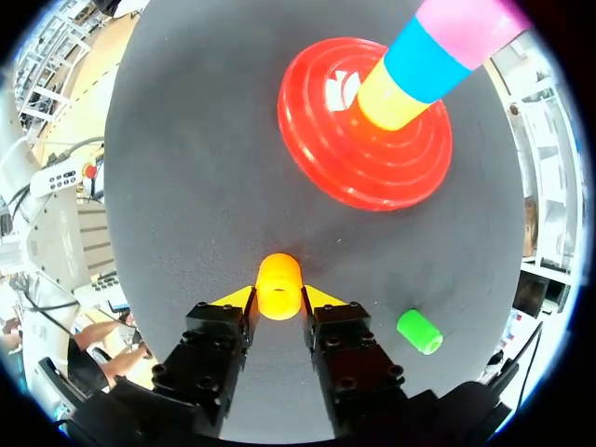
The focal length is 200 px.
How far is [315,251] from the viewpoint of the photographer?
0.16m

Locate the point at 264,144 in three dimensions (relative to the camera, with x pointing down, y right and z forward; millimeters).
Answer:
(-59, -18, 151)

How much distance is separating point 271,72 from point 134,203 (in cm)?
18.4

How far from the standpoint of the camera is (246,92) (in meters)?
0.15

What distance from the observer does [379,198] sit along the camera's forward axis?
0.13 m

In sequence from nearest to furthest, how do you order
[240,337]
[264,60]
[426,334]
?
[240,337] → [426,334] → [264,60]

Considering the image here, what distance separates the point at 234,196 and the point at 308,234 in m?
0.07

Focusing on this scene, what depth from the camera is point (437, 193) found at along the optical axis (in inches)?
6.12

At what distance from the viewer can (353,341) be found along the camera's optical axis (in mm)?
64

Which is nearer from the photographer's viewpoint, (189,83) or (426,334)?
(426,334)

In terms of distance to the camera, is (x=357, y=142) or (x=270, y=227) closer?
(x=357, y=142)

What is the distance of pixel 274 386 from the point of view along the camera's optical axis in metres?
0.17

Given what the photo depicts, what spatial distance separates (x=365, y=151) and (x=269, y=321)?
0.16 m

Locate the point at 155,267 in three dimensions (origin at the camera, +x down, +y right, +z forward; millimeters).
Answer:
(49, -128, 158)

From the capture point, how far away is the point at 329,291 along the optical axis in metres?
0.16

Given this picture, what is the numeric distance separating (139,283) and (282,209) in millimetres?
173

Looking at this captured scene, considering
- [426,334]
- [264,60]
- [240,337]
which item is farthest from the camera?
[264,60]

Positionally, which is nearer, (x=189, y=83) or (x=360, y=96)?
(x=360, y=96)

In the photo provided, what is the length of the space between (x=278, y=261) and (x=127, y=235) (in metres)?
0.16

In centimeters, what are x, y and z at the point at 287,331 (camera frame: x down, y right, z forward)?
(10.7, 0.1, 16.2)

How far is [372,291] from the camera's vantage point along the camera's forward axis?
0.16 m

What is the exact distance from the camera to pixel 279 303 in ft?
0.30

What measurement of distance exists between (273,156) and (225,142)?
0.04m
